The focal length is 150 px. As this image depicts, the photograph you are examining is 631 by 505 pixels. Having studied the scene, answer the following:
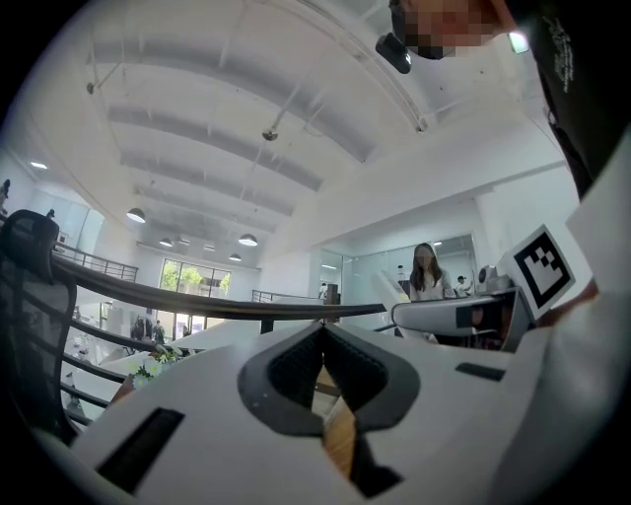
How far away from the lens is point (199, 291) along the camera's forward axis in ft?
16.999

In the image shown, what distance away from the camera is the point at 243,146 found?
2.602 metres

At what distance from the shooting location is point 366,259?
4.551m

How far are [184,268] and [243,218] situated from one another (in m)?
3.445

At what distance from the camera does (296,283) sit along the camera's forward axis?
13.555ft

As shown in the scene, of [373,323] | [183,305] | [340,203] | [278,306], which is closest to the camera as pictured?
[183,305]

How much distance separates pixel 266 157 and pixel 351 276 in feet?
13.679

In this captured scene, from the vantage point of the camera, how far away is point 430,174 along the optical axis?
5.220ft

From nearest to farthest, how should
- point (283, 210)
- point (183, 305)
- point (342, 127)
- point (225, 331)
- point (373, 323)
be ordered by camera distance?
point (183, 305) → point (225, 331) → point (342, 127) → point (373, 323) → point (283, 210)

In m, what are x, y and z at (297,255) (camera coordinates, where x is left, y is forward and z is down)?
(0.617, 4.392, 0.149)

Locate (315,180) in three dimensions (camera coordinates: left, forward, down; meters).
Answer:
(0.053, 3.645, -1.814)

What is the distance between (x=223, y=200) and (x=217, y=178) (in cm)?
88.5

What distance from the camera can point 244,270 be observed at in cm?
603.9

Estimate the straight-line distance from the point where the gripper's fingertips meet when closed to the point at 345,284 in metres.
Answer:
4.713

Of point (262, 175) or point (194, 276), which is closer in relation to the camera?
point (262, 175)

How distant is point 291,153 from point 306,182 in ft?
2.810

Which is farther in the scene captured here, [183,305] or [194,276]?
[194,276]

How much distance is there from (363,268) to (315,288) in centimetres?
171.5

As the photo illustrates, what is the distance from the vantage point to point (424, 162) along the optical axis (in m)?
1.667

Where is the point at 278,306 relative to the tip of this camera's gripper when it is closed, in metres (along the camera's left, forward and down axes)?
(0.192, 0.548, 0.205)

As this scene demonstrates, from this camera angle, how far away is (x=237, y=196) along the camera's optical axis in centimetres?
384.5

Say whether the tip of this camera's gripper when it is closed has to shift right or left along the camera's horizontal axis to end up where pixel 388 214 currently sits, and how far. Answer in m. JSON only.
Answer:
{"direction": "right", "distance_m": 1.041}

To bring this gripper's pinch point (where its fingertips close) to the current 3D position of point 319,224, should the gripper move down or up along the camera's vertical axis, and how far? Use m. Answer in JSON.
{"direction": "up", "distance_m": 0.670}

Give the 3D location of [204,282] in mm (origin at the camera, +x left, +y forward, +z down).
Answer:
(4800, 5355, 1342)

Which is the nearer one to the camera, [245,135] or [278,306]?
[278,306]

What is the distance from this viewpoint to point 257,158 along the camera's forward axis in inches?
85.15

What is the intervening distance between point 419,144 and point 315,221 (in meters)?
2.640
